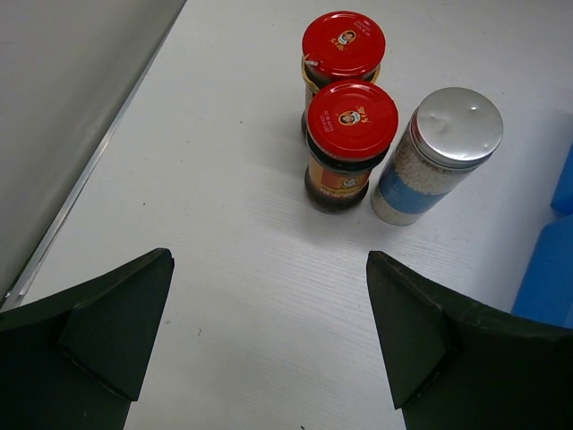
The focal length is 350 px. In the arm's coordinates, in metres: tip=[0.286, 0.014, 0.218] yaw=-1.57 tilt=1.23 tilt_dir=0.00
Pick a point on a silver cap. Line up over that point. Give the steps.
Silver cap: pixel (457, 130)
Where the gripper would land: (277, 306)
Offset right in the picture: about 0.121 m
Offset up in the picture: about 0.098 m
Picture right, in the arm's axes = (cos(yaw), sin(yaw)) = (cos(-1.57), sin(-1.57)) = (0.001, -1.000)
Picture up, in the arm's axes = (-sin(yaw), cos(yaw)) = (1.000, 0.001)
Move = offset right * picture right + offset up * picture up = 0.121 * (0.001, -1.000) + 0.098 * (1.000, 0.001) = (0.098, -0.121) m
Goal = tip + move = (0.286, 0.014) + (0.098, -0.121) = (0.384, -0.107) m
Distance to move = sqrt(0.098^2 + (-0.121)^2) = 0.156 m
Lined up before moving (within 0.02 m)? 0.156 >= 0.02, so no
